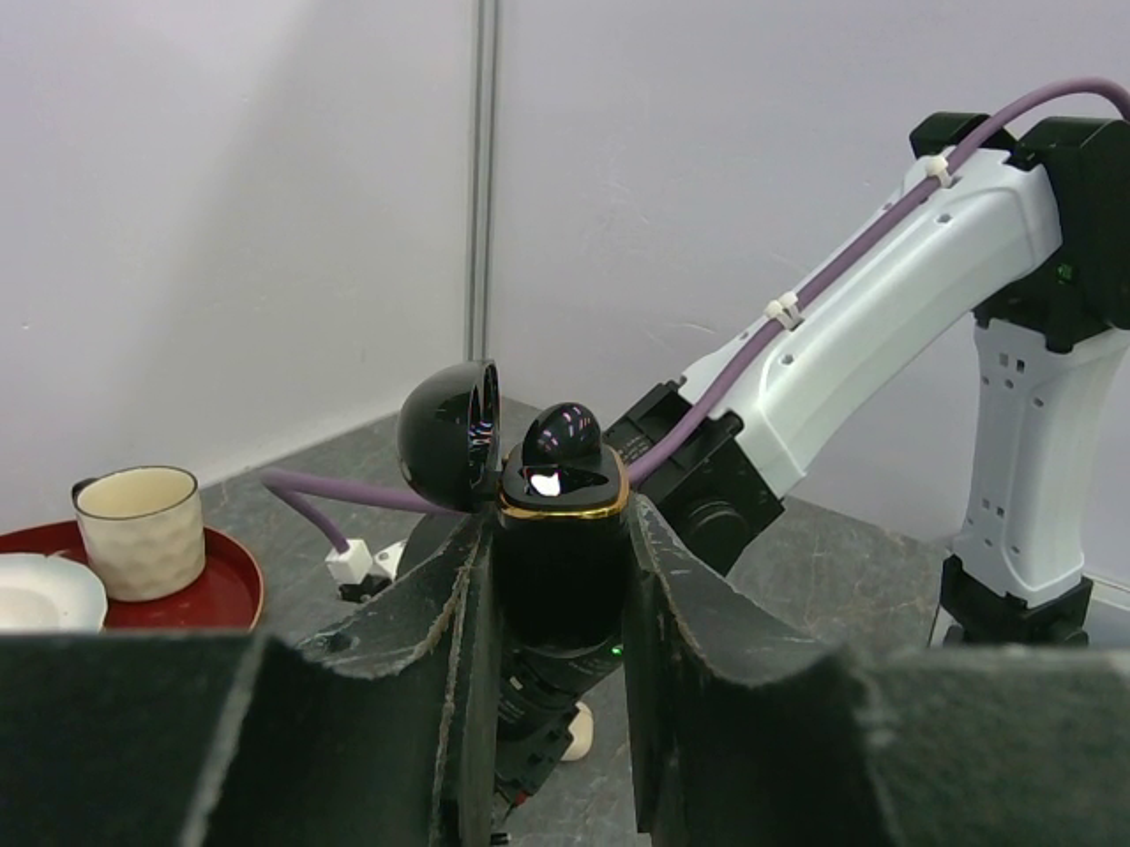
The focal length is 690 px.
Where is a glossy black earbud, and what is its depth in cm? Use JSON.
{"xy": [562, 433], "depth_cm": 13.3}
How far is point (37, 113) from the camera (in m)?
0.56
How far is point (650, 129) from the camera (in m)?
0.86
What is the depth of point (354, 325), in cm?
90.6
